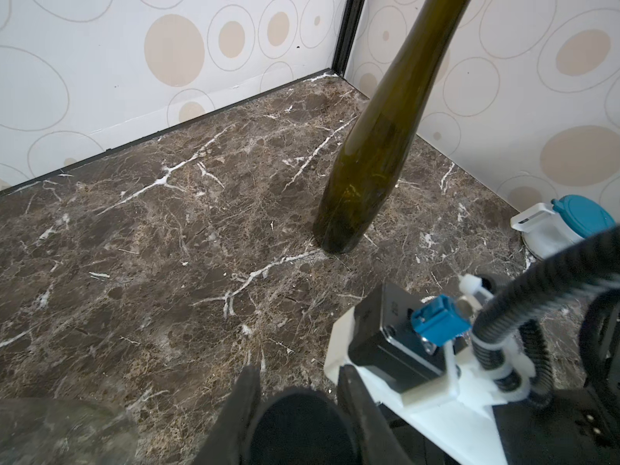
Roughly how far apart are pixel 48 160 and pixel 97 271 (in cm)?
22.4

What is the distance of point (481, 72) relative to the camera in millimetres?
522

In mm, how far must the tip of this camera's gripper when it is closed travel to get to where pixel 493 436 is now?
103

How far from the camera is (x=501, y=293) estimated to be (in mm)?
84

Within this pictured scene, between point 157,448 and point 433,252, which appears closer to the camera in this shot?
point 157,448

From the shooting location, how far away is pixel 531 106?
49.6 cm

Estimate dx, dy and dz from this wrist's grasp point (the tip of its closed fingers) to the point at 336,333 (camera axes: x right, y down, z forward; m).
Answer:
(0.018, -0.001, 0.041)

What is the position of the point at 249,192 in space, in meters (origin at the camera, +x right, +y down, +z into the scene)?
(-0.103, -0.063, 0.430)

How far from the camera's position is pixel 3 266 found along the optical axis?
0.305 m

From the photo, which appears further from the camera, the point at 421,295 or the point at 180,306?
the point at 421,295

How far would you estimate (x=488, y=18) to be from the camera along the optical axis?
1.566ft

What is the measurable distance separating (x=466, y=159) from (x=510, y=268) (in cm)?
27.4

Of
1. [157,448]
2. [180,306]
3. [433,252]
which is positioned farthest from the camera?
[433,252]

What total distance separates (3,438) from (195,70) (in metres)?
0.530

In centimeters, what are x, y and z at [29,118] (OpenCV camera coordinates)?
(-40.2, -15.3, 35.1)

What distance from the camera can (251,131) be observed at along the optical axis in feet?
1.658

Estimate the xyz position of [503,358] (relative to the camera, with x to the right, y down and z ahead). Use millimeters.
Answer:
(78, 48, 109)

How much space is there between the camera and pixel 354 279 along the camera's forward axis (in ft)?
1.269

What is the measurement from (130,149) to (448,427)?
53.0cm

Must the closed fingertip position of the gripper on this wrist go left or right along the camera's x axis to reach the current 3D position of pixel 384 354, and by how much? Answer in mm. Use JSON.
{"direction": "right", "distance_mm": 34}

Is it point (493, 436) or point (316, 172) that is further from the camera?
point (316, 172)

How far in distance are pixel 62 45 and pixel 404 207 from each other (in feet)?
1.822

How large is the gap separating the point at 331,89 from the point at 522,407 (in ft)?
2.107

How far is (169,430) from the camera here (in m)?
0.261

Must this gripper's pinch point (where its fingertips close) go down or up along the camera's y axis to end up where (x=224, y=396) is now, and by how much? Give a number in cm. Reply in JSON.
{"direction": "down", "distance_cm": 12.0}

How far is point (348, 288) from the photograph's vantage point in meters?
0.377

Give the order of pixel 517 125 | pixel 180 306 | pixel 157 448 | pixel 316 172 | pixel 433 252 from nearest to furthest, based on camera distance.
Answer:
pixel 157 448 → pixel 180 306 → pixel 433 252 → pixel 316 172 → pixel 517 125
